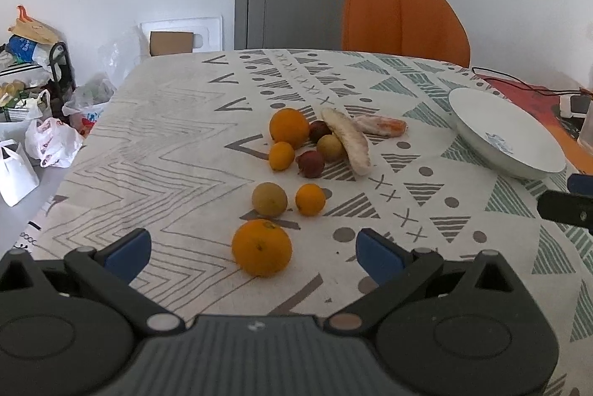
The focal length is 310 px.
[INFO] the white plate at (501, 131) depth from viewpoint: 0.361 meters
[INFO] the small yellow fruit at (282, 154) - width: 0.024 meters
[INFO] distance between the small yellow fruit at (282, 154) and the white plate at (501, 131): 0.355 meters
